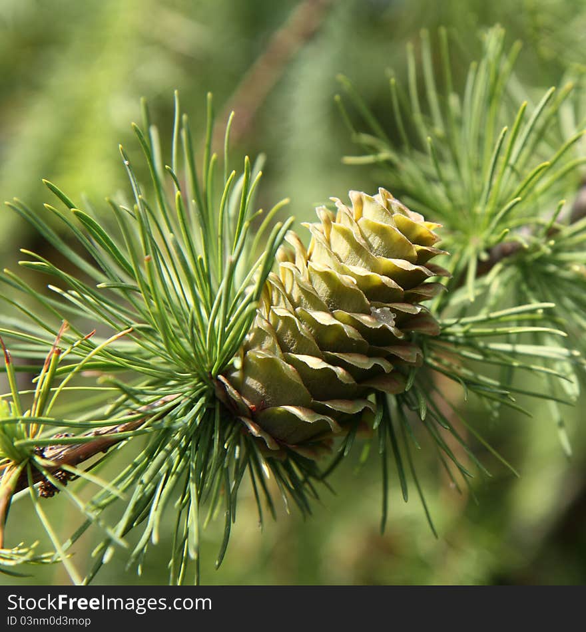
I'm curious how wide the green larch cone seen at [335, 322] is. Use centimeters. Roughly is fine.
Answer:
2 centimetres
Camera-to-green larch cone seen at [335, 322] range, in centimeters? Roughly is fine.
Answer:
10 centimetres
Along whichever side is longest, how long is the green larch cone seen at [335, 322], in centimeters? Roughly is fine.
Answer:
3 centimetres
